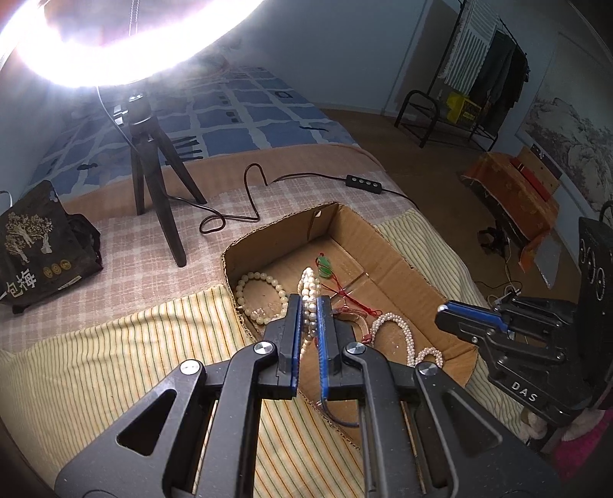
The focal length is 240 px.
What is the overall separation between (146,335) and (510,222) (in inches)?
69.04

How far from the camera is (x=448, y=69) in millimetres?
1140

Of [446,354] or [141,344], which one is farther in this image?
[446,354]

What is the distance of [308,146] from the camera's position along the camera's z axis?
491mm

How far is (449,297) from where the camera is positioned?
30.3 centimetres

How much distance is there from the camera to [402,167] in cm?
124.8

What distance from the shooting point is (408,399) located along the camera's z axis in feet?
0.204

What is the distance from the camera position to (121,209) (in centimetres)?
28.9

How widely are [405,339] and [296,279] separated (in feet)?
0.493

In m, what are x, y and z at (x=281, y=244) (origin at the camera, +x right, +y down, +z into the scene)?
(-0.030, 0.002, 0.275)

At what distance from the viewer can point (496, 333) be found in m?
0.116

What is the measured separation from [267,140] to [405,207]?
0.335 m

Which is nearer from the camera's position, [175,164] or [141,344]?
[141,344]

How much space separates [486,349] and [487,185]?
5.220ft

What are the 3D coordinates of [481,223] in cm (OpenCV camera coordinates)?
(100.4, -10.7, 109.5)

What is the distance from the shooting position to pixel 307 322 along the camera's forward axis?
0.381 ft

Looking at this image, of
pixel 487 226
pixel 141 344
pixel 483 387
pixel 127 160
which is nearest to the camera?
pixel 141 344
